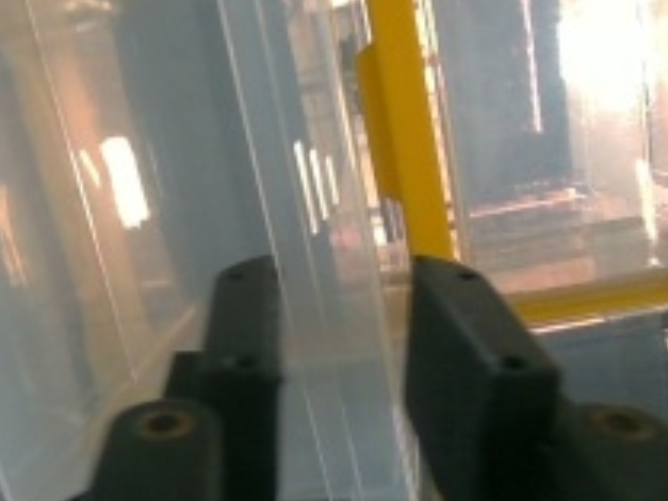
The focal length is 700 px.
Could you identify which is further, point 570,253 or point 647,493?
point 570,253

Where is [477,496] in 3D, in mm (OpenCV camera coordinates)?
(16, 28, 79)

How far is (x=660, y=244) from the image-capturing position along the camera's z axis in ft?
0.662

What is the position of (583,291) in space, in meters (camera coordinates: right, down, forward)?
(0.071, 0.012, 0.204)

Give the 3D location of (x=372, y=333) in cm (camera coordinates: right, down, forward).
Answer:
(0.5, 1.1, 9.0)

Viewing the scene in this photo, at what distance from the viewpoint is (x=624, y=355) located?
20.8cm

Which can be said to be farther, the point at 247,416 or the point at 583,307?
the point at 583,307

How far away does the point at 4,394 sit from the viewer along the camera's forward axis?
174 millimetres

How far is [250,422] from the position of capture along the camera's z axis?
7.9 cm

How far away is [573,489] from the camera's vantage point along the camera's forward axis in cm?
6.7

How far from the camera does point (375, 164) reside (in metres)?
0.196

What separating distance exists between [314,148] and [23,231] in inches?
5.36

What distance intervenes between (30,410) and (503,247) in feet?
0.463

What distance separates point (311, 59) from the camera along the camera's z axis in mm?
81

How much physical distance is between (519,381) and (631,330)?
5.68 inches

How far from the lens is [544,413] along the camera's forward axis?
3.05 inches

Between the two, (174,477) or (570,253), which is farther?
(570,253)

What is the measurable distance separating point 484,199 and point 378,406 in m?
0.125

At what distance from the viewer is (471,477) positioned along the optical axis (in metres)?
0.080
